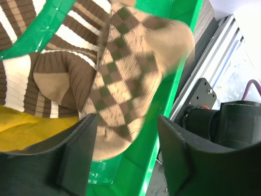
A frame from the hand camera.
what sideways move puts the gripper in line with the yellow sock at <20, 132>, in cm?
left by 10.8

